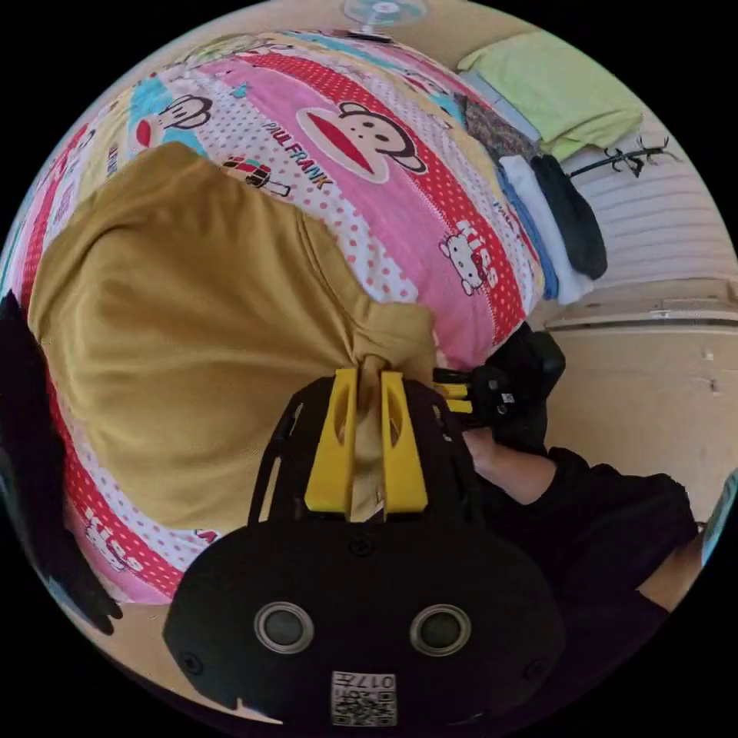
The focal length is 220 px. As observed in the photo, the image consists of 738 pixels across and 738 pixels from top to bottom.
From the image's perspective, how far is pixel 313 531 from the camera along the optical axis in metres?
0.05

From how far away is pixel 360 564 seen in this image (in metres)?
0.04

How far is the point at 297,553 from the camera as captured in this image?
0.04 metres

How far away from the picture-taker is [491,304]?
326 mm

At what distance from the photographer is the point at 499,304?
1.119ft
